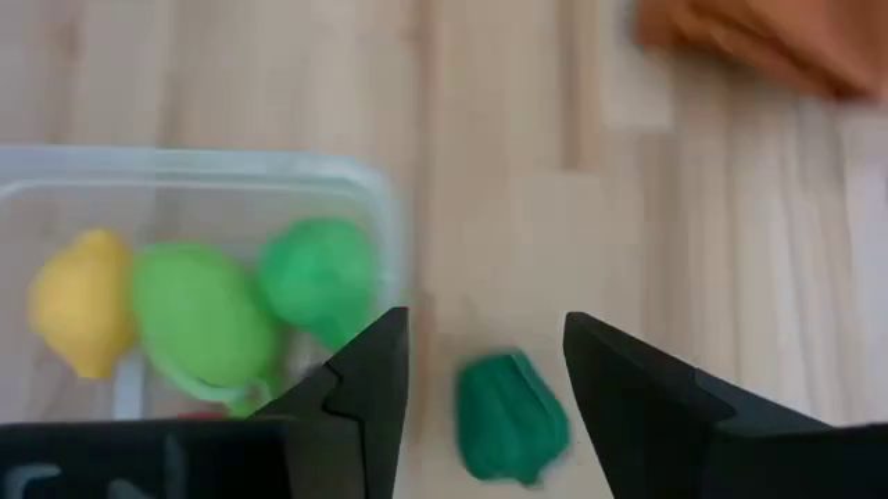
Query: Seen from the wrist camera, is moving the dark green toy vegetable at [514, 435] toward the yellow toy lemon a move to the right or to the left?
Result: left
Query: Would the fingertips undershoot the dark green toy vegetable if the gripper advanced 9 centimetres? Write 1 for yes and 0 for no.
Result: 0
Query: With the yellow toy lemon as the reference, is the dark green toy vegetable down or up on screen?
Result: down
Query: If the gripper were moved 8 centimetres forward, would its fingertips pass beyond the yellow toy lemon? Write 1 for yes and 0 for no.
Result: 1
